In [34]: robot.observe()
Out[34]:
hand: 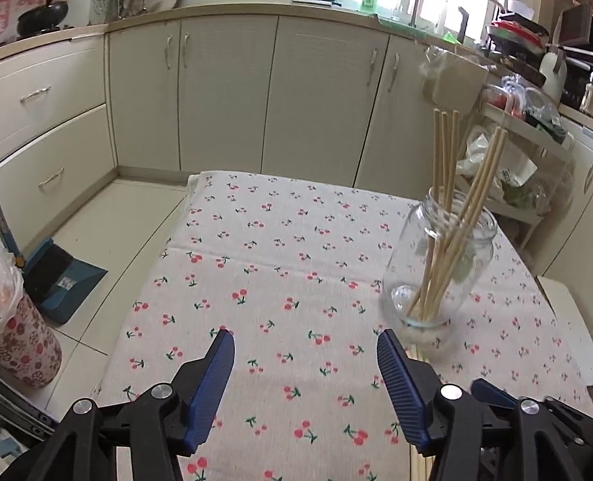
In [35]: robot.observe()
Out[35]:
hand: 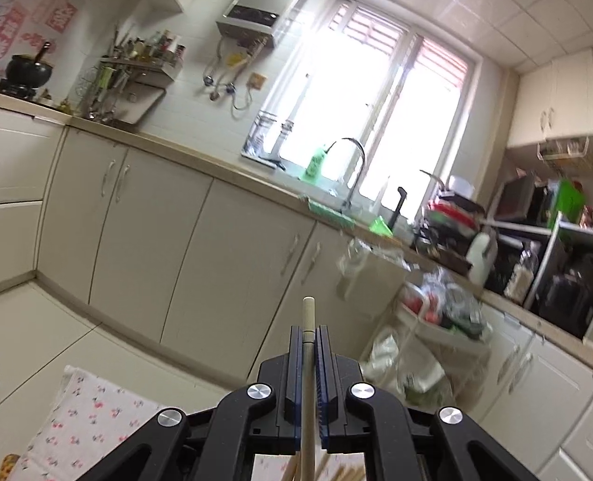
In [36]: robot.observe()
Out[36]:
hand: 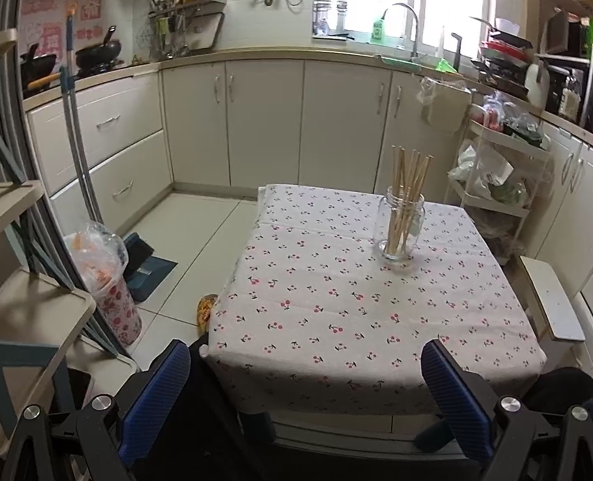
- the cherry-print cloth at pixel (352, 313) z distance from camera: 0.397 meters
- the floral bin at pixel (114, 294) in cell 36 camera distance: 0.684 meters
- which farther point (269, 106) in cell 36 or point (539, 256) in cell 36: Point (269, 106) in cell 36
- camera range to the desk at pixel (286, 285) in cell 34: 0.275 meters
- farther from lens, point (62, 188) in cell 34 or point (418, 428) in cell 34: Point (62, 188) in cell 34
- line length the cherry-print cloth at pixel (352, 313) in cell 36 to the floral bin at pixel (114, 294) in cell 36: 0.661 meters
